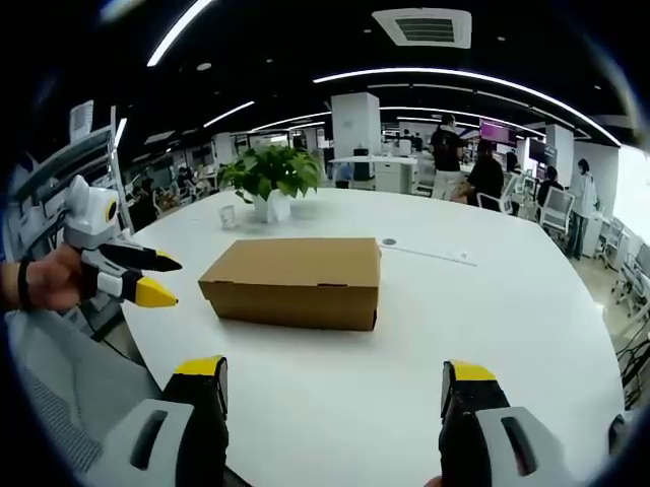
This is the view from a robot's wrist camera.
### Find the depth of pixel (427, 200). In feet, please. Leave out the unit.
3.1

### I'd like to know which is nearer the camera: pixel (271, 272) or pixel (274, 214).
pixel (271, 272)

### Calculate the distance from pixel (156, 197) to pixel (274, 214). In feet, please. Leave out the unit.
18.5

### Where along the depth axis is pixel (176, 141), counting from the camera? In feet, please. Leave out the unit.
13.6

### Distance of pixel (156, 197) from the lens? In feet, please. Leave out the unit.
13.1

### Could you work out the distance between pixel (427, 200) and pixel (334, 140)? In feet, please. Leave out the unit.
16.1

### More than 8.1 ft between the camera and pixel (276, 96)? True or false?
True

